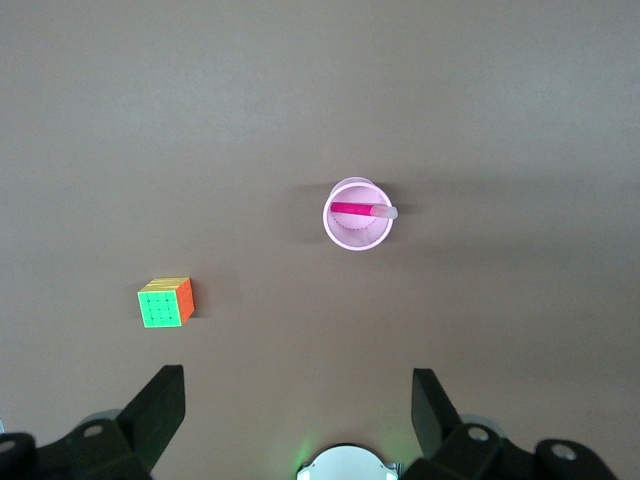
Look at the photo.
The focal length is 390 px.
How far to the left or right of where the gripper is pointing is the pink marker at pixel <381, 210> (mm)? Reply in plain English.
The left/right displacement of the pink marker at pixel <381, 210> relative to the tool tip is 84 millimetres to the right.
how much the gripper must go left-right, up-down and front-back for touching the pink cup at pixel <354, 232> (mm)? Reply in plain English.
The end effector reaches the pink cup at pixel <354, 232> with its fingertips after moving 57 millimetres to the right, 43 millimetres up and 429 millimetres forward.
How far should the end effector advance along its axis to be level with the pink marker at pixel <381, 210> (mm)? Reply in plain English.
The approach depth from the fingertips to the pink marker at pixel <381, 210> is about 341 millimetres.
To aim the TCP right at the pink marker at pixel <381, 210>, is that up or down in the image? Reply in plain English.
Per the wrist feed, pointing the jaws at the pink marker at pixel <381, 210> needs a move up.
